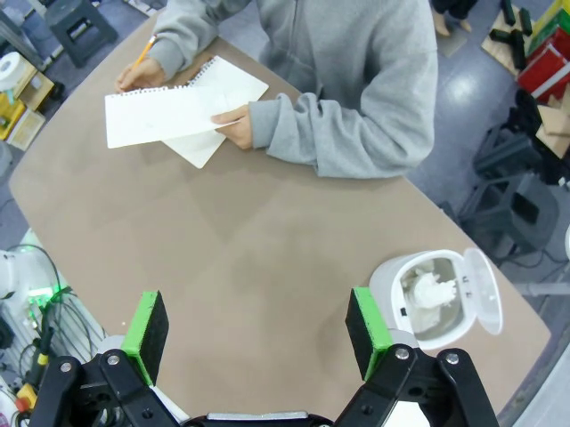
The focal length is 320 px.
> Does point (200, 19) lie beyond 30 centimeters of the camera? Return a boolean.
true
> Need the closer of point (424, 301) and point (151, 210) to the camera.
point (424, 301)
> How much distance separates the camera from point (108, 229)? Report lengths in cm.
56.0
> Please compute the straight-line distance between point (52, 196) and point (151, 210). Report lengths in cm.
25.8
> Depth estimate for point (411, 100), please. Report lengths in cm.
46.0
